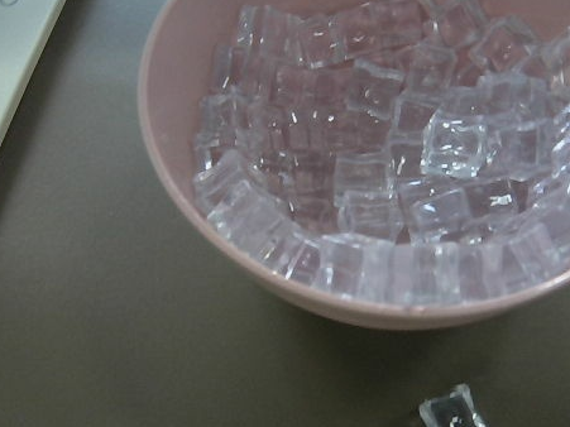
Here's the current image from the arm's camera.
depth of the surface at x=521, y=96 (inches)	9
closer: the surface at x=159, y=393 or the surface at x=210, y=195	surface at x=210, y=195
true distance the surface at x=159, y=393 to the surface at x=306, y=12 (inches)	7
